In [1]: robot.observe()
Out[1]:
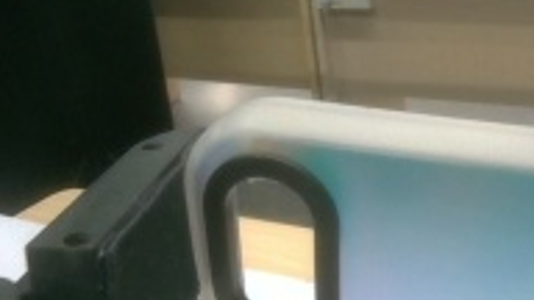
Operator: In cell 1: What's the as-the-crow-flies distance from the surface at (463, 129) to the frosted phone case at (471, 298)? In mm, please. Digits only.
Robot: 23
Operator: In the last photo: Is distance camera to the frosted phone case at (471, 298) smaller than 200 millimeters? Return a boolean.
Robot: True
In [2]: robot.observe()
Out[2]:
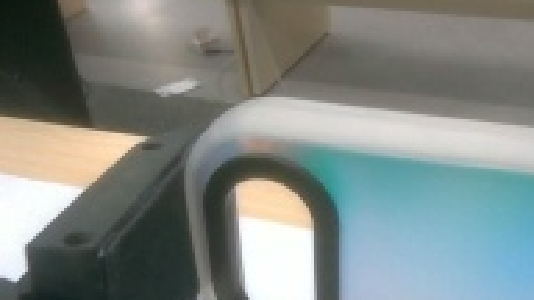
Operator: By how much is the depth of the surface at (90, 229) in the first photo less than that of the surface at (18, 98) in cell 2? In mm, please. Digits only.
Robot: 1490
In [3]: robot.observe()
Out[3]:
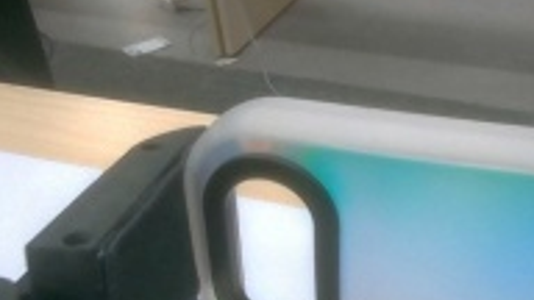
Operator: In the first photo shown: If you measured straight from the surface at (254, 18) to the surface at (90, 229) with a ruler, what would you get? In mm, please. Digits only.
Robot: 1833
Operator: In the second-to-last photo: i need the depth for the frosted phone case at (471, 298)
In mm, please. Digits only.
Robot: 76
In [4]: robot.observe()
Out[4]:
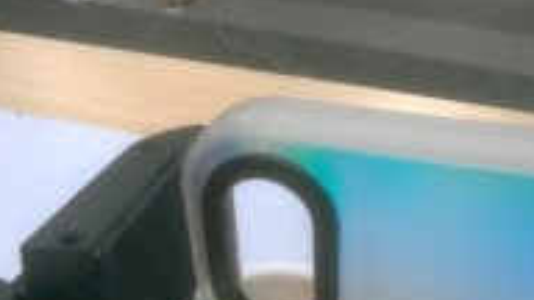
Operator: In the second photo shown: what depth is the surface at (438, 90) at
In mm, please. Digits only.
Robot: 1815
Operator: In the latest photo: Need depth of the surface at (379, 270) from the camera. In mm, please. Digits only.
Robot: 77
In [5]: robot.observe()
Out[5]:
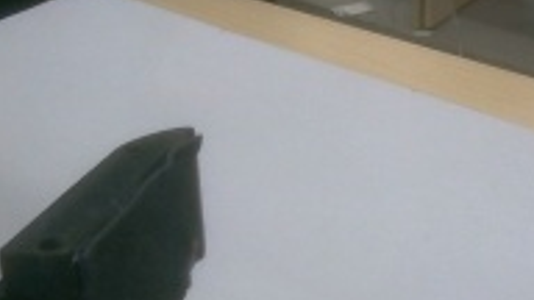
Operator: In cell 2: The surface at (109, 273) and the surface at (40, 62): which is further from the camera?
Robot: surface at (40, 62)
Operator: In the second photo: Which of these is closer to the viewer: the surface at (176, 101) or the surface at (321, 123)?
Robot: surface at (321, 123)
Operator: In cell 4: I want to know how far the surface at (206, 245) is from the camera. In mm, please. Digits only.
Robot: 85
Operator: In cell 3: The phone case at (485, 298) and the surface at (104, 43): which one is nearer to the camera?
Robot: phone case at (485, 298)
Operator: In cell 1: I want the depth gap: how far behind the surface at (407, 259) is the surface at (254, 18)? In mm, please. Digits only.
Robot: 1788
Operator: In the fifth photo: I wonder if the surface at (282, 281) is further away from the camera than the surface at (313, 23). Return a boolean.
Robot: False
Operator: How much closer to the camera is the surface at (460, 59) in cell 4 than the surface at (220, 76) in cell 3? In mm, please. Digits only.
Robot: 284
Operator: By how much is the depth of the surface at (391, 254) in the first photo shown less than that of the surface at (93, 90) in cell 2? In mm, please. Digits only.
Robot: 2043
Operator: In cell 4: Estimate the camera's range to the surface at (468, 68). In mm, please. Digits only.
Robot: 1458
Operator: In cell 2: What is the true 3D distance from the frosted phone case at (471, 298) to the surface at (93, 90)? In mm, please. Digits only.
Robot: 2137
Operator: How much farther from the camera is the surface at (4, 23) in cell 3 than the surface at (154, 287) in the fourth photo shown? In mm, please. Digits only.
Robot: 1339
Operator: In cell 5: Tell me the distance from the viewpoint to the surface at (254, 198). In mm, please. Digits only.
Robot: 373
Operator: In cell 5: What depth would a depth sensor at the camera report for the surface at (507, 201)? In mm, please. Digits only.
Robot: 340
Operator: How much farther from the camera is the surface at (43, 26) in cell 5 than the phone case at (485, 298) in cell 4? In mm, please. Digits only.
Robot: 524
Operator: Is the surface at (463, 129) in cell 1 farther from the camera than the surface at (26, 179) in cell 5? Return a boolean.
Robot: False
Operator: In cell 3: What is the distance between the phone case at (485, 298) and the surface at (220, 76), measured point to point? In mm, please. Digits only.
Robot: 1720
